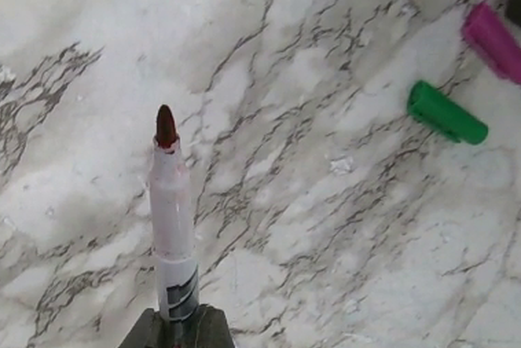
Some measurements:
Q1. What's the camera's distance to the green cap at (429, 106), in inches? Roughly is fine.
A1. 9in

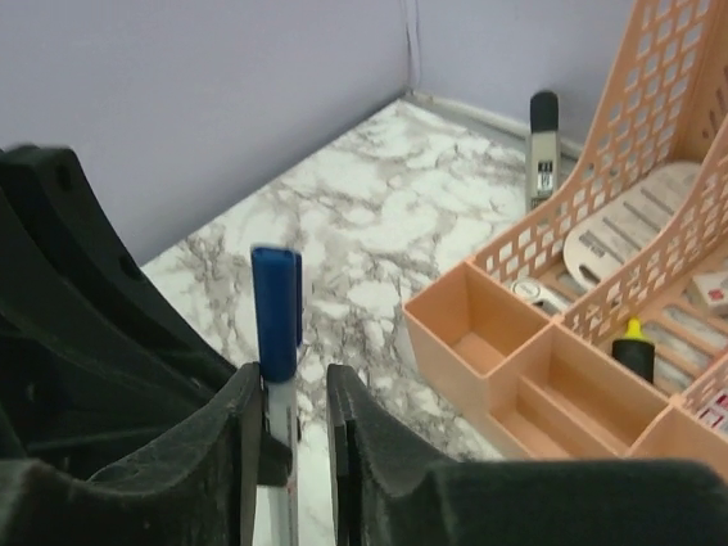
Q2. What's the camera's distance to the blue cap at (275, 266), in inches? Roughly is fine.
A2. 5in

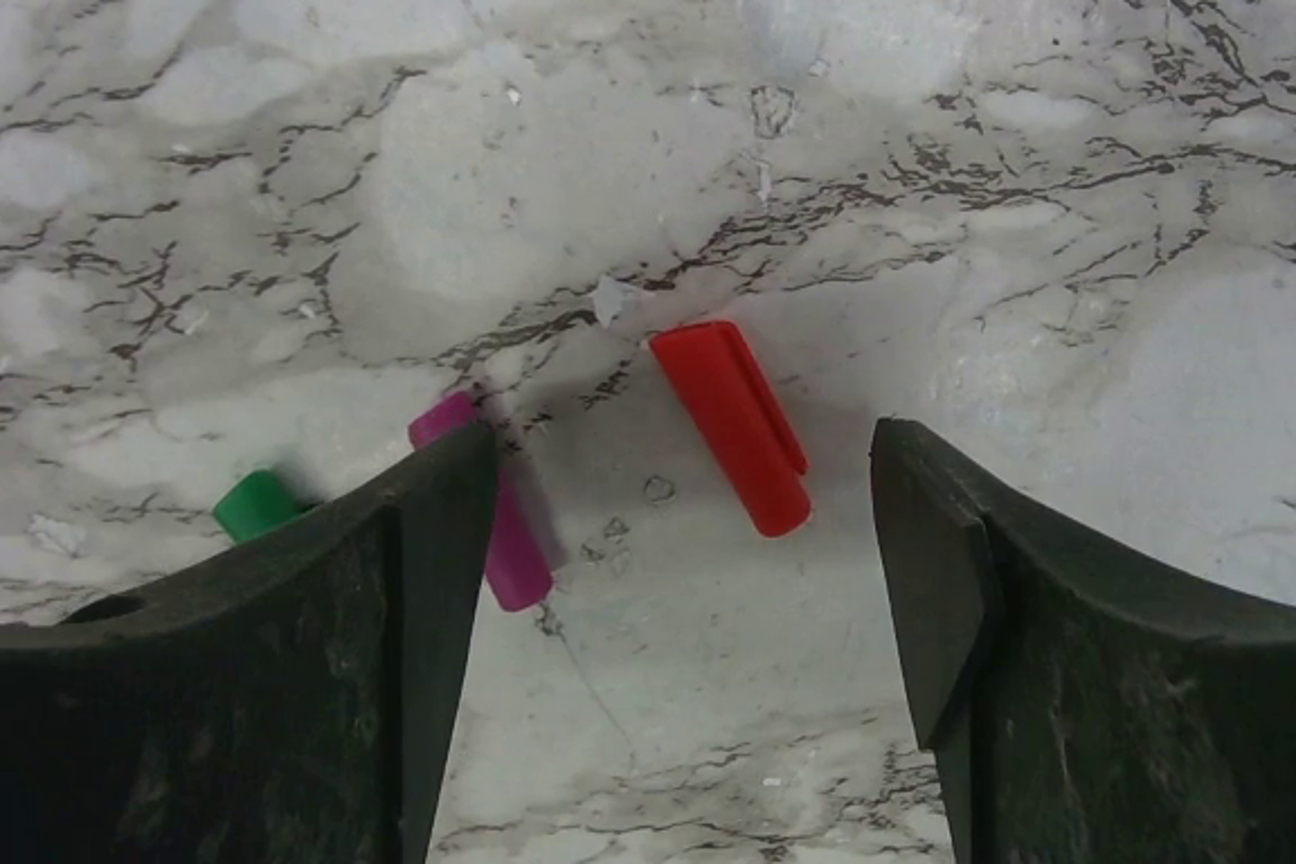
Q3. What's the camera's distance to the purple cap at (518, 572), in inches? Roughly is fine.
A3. 6in

